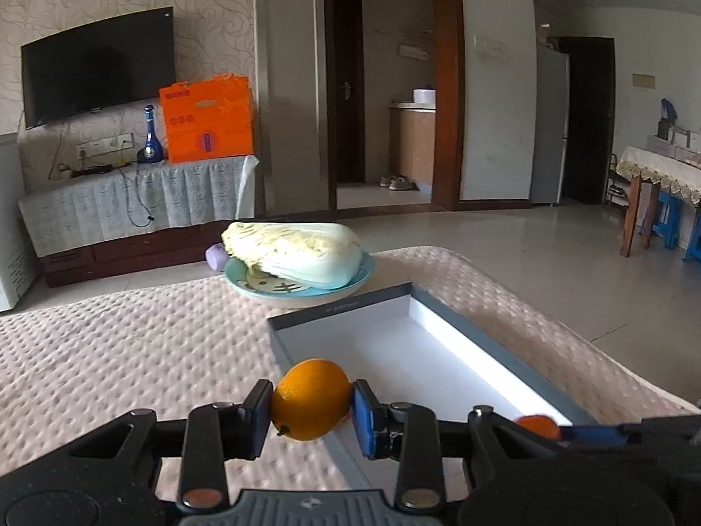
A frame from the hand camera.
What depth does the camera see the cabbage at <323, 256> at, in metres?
About 0.455 m

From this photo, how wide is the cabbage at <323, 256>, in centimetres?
About 7.6 cm

